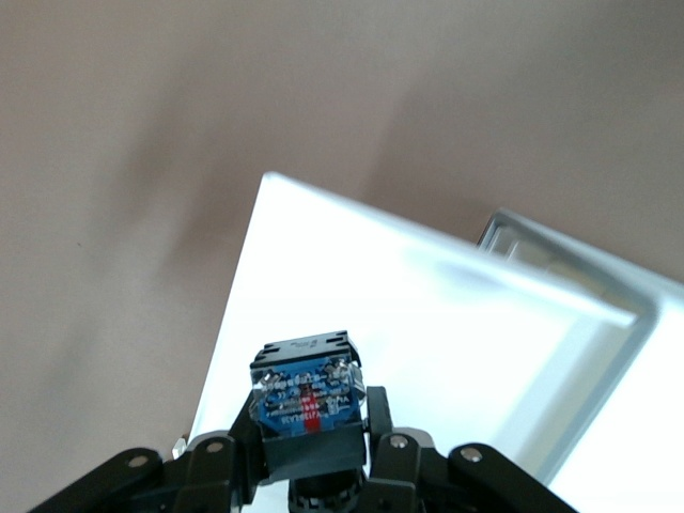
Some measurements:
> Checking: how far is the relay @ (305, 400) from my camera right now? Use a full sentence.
The depth of the relay @ (305, 400) is 136 millimetres.
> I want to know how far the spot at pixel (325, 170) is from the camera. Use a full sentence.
The camera is separated from the spot at pixel (325, 170) by 471 millimetres.
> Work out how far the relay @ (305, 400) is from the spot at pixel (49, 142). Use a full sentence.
The real-world distance between the relay @ (305, 400) and the spot at pixel (49, 142) is approximately 512 millimetres.
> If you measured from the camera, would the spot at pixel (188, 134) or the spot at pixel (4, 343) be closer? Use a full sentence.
From the camera's viewpoint, the closer of the spot at pixel (188, 134) and the spot at pixel (4, 343) is the spot at pixel (188, 134).
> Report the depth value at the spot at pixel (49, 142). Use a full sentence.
Measured from the camera, the spot at pixel (49, 142) is 480 millimetres away.
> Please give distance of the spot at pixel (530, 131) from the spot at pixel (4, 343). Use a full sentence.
The 3D distance between the spot at pixel (530, 131) and the spot at pixel (4, 343) comes to 730 millimetres.
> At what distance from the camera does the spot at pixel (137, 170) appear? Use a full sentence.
From the look of it, the spot at pixel (137, 170) is 483 millimetres from the camera.
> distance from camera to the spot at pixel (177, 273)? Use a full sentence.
In this image, the depth of the spot at pixel (177, 273) is roughly 519 millimetres.
